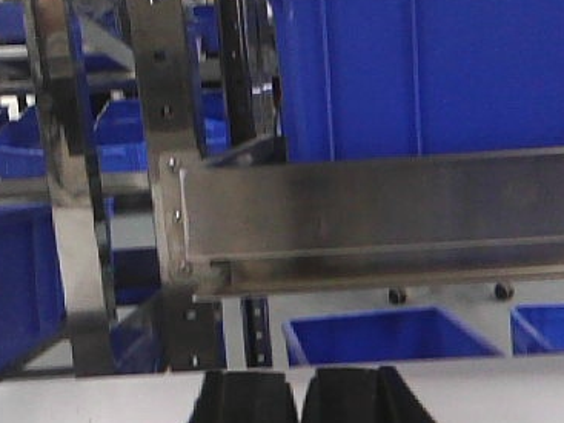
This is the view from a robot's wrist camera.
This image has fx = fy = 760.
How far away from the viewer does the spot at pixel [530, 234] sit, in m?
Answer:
approximately 0.571 m
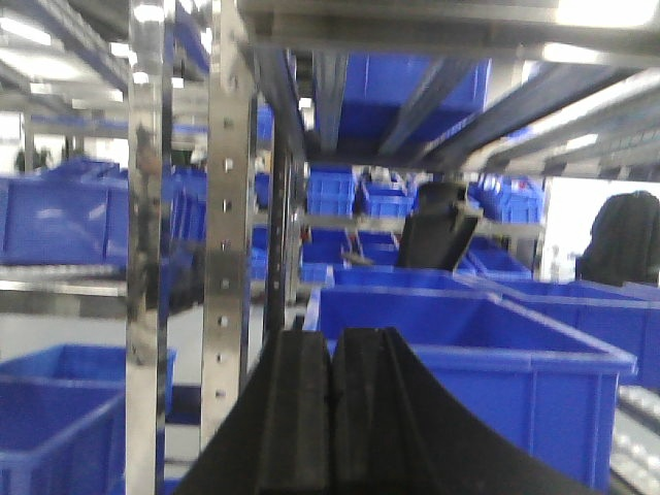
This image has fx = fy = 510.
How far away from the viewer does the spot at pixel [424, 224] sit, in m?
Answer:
approximately 2.297 m
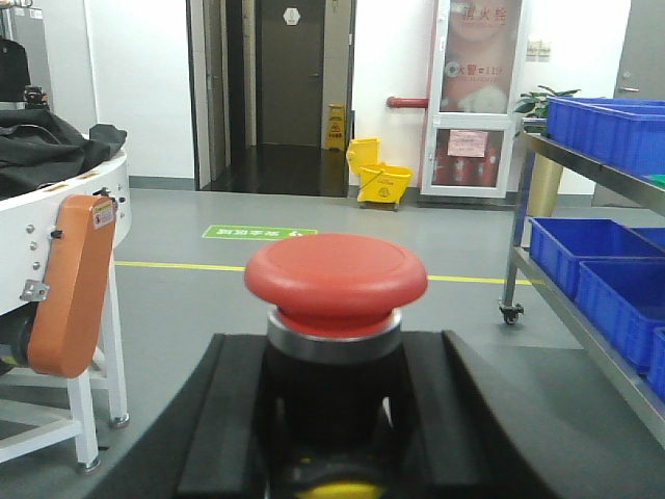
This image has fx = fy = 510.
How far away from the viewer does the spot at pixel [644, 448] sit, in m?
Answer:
approximately 1.660 m
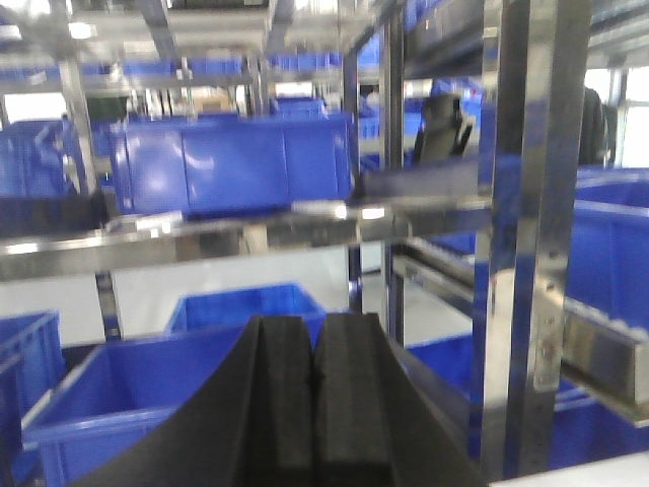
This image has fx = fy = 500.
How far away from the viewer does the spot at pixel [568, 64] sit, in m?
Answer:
approximately 0.613 m
